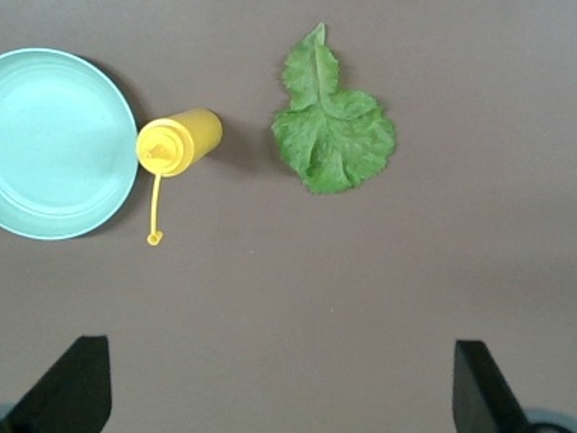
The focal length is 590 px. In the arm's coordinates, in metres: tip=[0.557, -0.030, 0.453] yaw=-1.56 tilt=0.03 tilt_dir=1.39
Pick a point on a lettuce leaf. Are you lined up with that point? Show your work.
Lettuce leaf: pixel (333, 133)
Where the gripper would land: (324, 151)
Offset right in the picture ~ 0.009 m
Offset up in the picture ~ 0.017 m
Picture right, in the arm's axes = (cos(yaw), sin(yaw)) = (cos(-1.56), sin(-1.56)) = (0.011, -1.000)
Picture up, in the arm's axes = (-sin(yaw), cos(yaw)) = (1.000, 0.011)
Move = offset right * picture right + offset up * picture up = 0.009 * (0.011, -1.000) + 0.017 * (1.000, 0.011) = (0.017, -0.009) m
Target = tip + move = (0.557, -0.030) + (0.017, -0.009) = (0.574, -0.039) m
Length of the move = sqrt(0.017**2 + (-0.009)**2) = 0.019 m
Lined up (within 0.02 m)? 0.019 < 0.02, so yes
